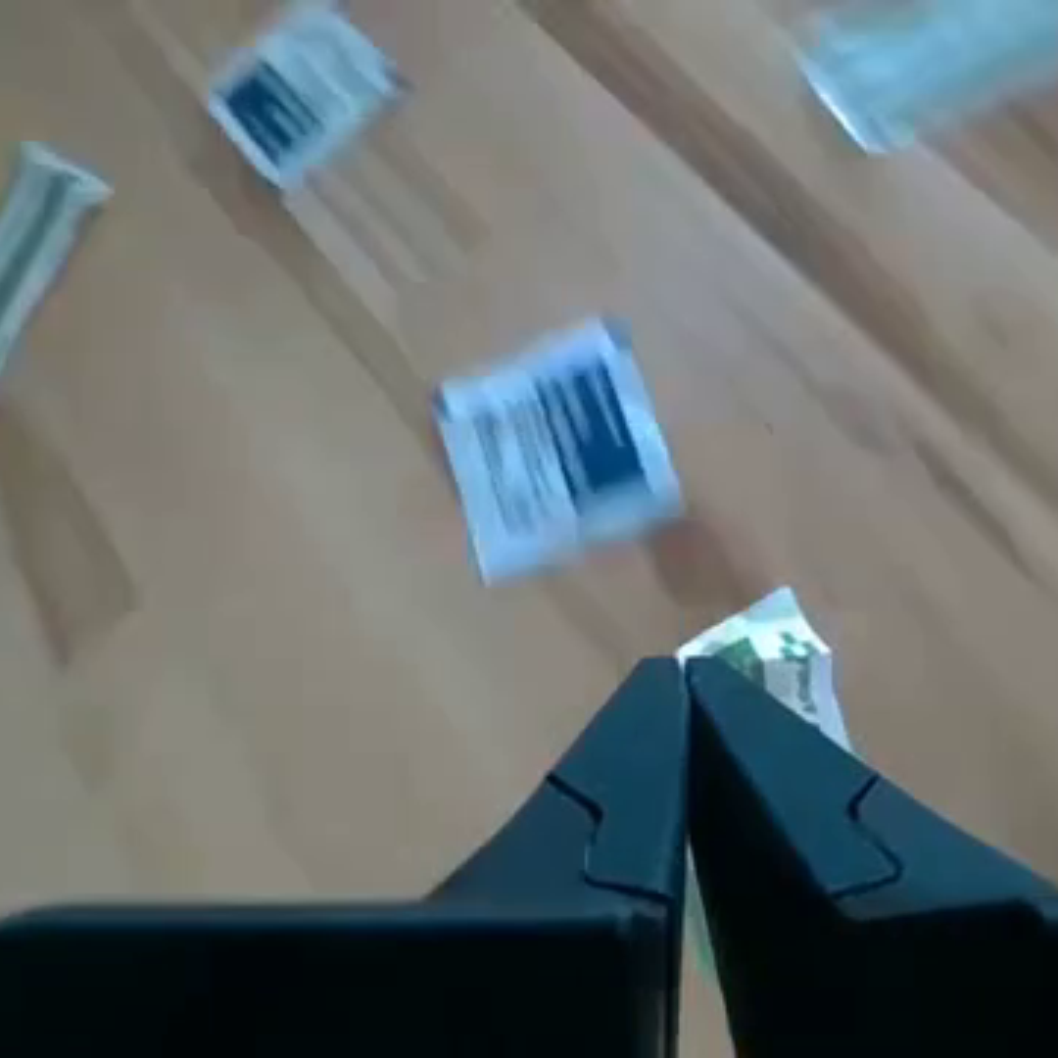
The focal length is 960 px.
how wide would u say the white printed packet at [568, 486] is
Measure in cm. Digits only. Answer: 5.2
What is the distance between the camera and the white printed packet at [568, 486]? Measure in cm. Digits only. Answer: 23.3
